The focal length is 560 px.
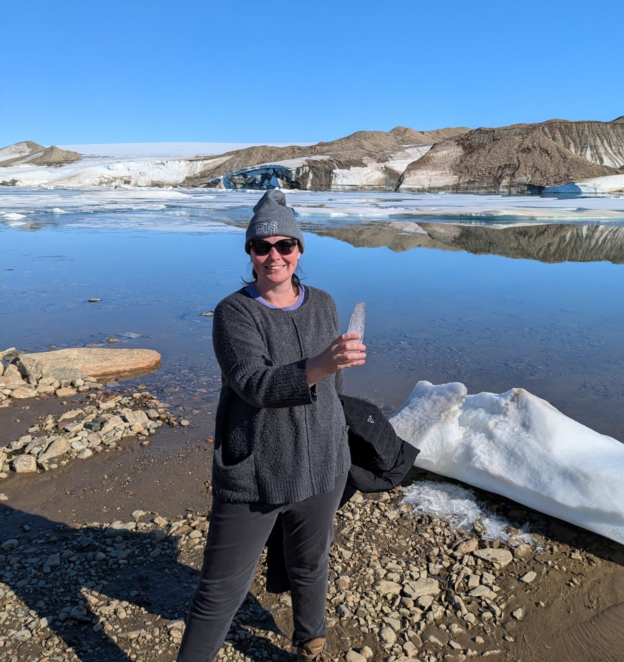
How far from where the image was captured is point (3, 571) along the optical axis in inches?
94.7

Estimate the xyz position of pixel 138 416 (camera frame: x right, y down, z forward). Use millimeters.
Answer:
(-1232, 606, 3973)

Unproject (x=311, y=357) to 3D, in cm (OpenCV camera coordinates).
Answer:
(0, 7, 155)

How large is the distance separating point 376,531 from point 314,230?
610 inches

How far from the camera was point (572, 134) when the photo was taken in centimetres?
6091

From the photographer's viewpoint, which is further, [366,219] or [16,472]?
[366,219]

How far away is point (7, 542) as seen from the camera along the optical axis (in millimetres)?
2633

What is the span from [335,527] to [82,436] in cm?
189

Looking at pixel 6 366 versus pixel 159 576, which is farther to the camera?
pixel 6 366

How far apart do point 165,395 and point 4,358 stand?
1794 millimetres

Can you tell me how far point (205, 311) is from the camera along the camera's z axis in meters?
7.36

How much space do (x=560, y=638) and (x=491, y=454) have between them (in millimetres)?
1012

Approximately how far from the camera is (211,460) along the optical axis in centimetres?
364

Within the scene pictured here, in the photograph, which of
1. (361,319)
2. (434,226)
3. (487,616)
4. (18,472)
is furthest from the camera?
(434,226)

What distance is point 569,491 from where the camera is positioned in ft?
8.79

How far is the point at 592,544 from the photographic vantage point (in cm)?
266

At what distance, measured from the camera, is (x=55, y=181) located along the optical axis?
188 feet

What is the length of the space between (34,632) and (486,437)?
91.8 inches

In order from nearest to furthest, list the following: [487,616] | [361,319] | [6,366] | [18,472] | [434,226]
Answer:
[361,319]
[487,616]
[18,472]
[6,366]
[434,226]

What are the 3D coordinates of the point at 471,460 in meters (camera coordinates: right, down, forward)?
(0.88, 0.71, 3.06)

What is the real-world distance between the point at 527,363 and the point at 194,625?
14.5 feet

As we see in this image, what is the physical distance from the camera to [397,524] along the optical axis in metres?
2.84

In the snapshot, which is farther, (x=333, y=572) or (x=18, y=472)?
(x=18, y=472)
